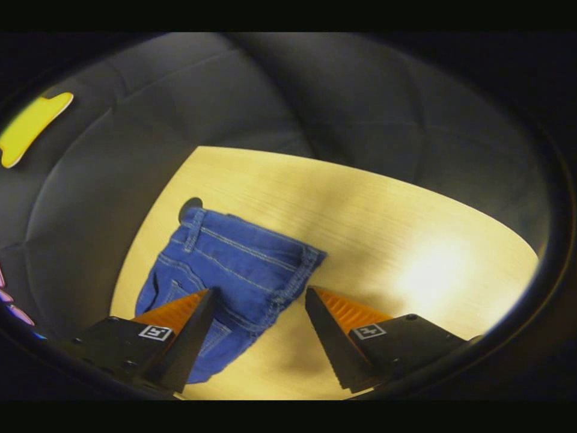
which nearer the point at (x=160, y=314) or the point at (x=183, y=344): The point at (x=183, y=344).
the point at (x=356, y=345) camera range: 6.0 centimeters.
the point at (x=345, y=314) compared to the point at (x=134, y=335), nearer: The point at (x=134, y=335).
